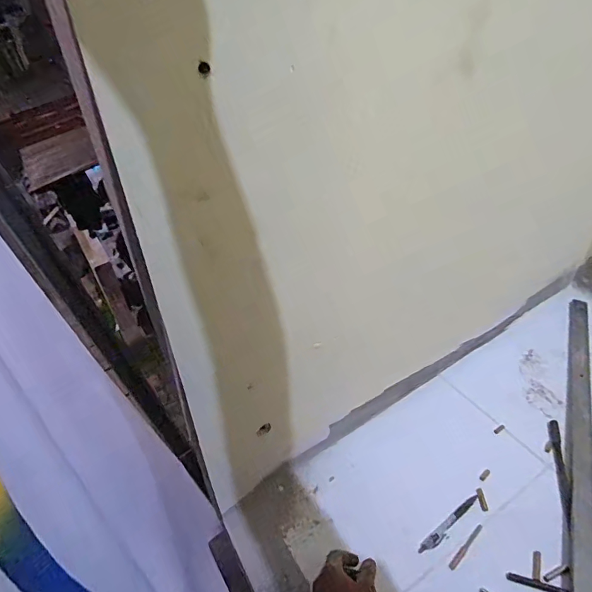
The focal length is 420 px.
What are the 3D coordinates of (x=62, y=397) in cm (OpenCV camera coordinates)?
(-34.1, 14.8, 61.8)

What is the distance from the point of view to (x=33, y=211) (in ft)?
1.659

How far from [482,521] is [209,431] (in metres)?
0.491

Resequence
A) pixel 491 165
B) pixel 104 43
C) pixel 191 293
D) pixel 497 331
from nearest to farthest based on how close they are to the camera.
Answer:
pixel 104 43 < pixel 191 293 < pixel 491 165 < pixel 497 331

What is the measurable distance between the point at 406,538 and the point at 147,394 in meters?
0.498

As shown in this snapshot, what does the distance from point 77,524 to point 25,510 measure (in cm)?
12.7

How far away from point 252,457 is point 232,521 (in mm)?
118

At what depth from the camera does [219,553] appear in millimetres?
1021

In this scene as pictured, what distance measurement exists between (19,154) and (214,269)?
0.258 metres

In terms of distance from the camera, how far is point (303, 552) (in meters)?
0.684

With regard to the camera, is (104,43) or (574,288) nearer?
(104,43)

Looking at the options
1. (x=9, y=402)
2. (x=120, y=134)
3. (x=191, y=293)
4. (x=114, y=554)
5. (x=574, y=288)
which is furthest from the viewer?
(x=574, y=288)

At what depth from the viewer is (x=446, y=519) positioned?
70.7cm

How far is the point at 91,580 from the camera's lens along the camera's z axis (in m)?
0.698

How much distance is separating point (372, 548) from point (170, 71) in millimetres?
715

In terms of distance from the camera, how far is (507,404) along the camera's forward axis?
88.7cm

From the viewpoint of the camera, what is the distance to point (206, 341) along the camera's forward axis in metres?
0.496

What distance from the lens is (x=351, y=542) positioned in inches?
27.28

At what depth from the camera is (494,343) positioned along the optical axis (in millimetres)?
1046

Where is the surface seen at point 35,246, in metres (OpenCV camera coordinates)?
(-0.325, -0.062, 0.527)

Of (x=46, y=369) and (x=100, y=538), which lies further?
(x=100, y=538)

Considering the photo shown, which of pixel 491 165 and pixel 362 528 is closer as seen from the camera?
pixel 362 528

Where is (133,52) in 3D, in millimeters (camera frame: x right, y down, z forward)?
(-121, -181, 314)
